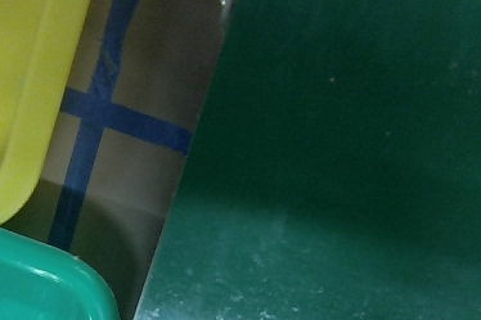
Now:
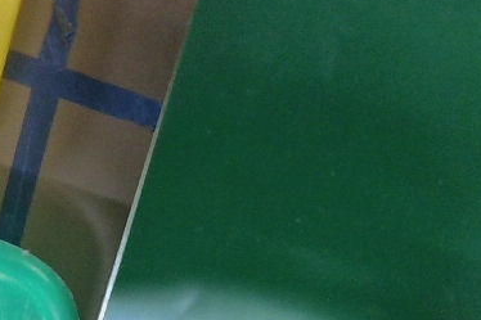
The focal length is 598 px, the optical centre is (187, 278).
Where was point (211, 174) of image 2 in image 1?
[229, 196]
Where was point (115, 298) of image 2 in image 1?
[150, 296]
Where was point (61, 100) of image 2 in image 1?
[106, 129]
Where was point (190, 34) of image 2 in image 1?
[213, 84]
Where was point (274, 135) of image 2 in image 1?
[280, 165]
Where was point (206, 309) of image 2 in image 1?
[224, 306]
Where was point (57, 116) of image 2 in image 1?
[102, 142]
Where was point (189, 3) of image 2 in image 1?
[216, 46]
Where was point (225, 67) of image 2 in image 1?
[241, 111]
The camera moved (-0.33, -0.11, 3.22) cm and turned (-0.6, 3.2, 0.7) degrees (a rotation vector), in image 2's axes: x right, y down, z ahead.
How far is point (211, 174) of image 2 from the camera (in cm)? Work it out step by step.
Match in image 1: (229, 196)
Lens distortion: small
With the camera's turn undone = (229, 196) rotated by (0.6, -3.2, -0.7) degrees = (195, 190)
Parallax in x = 195 - 211 = -16 px
Pixels from centre = 195 - 187 = 8 px
Depth = (focal length * move right - pixels from centre * move ahead) / parallax = (598 * (-0.33) - 8 * 3.22) / (-16) = (-197.34 - 25.76) / (-16) = -223.1 / (-16) = 13.9 cm
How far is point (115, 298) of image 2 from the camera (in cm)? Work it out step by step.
Match in image 1: (150, 296)
Lens distortion: small
With the camera's turn undone = (150, 296) rotated by (0.6, -3.2, -0.7) degrees = (117, 290)
Parallax in y = 290 - 298 = -8 px, too small to triangulate
Estimated depth ≈ 14.7 cm
